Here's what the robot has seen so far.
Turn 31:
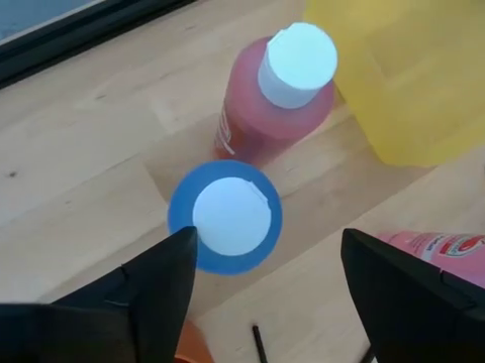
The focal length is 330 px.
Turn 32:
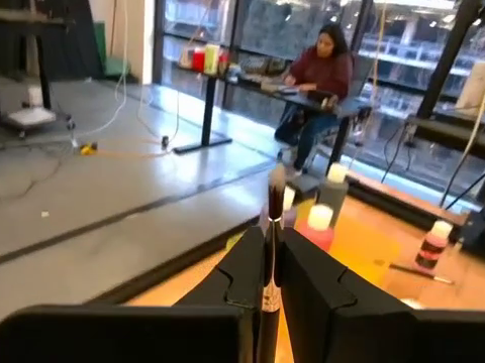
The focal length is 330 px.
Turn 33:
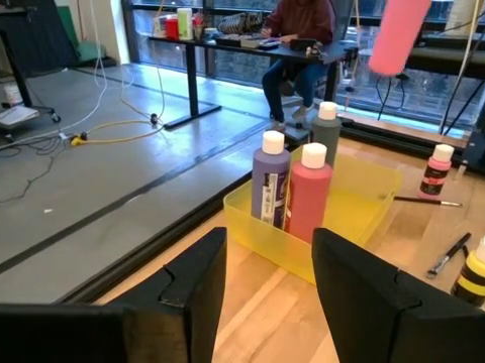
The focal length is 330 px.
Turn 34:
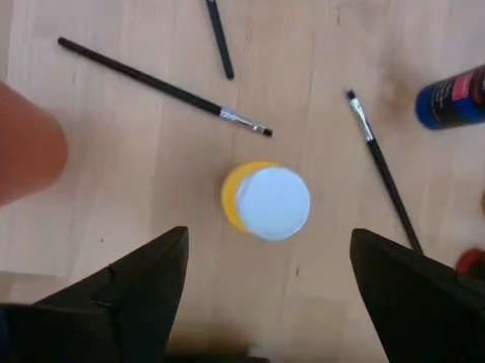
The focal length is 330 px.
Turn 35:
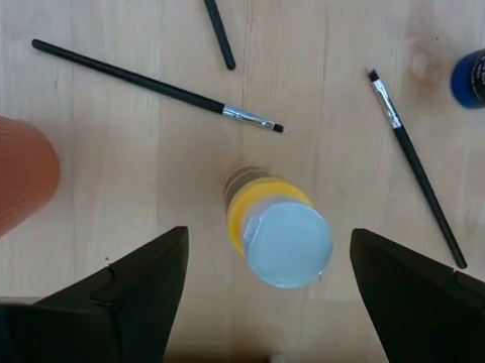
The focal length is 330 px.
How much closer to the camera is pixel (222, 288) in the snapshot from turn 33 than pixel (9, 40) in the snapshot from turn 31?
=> 16.1 cm.
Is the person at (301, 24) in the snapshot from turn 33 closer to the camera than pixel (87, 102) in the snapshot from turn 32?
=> Yep.
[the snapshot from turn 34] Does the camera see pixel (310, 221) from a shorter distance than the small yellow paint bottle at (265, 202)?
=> Nope.
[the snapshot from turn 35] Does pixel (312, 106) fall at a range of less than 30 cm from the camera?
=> Yep.
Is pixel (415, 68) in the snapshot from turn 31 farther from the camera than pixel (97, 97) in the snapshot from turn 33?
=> Nope.
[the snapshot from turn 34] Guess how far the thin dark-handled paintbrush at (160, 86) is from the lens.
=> 20.3 cm.
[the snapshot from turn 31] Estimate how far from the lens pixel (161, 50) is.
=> 28.3 cm.
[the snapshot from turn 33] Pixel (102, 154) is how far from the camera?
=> 253.3 cm.
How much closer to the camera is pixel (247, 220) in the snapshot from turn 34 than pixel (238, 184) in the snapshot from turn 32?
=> 259.6 cm.
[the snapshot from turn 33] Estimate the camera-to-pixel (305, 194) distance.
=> 39.8 cm.
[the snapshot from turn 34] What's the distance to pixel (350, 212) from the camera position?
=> 22.8 cm.
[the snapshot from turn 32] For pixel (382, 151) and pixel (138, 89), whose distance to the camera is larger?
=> Pixel (138, 89).
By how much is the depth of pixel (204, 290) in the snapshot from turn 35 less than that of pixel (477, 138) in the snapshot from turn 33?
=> 55.1 cm.
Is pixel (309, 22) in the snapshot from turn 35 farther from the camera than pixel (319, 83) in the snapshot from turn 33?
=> Nope.
